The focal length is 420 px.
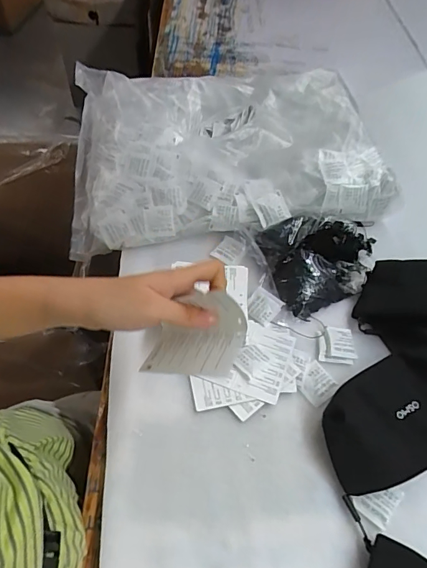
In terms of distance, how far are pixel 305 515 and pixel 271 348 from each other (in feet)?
0.567

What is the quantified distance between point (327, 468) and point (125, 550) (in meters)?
0.204

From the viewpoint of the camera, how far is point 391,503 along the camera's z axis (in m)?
0.399

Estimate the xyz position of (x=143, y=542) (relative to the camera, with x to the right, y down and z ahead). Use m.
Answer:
(-0.062, 0.229, 0.369)

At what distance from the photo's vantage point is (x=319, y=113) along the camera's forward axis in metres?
0.700

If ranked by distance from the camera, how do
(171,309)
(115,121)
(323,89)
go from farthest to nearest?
(323,89) > (115,121) > (171,309)

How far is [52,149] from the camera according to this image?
3.122 feet

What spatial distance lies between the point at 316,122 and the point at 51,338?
558 mm

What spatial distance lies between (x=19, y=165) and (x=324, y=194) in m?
0.715

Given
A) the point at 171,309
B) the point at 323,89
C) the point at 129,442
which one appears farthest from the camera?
the point at 323,89

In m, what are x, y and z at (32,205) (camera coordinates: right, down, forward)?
(-0.435, -0.189, 1.002)

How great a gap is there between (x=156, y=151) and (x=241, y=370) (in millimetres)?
320

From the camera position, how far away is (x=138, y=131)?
0.590m

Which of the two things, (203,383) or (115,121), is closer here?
(203,383)

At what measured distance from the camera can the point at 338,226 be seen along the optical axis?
1.787ft

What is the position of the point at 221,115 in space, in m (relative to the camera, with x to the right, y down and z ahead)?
(0.013, -0.275, 0.682)

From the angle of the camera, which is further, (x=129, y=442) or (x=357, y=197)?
(x=357, y=197)

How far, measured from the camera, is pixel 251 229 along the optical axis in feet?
1.854

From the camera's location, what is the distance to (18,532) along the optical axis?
28.1 cm

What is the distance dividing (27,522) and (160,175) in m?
0.421

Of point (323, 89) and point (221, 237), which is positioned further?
point (323, 89)

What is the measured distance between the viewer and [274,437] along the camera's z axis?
432 millimetres

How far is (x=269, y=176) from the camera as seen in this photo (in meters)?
0.582
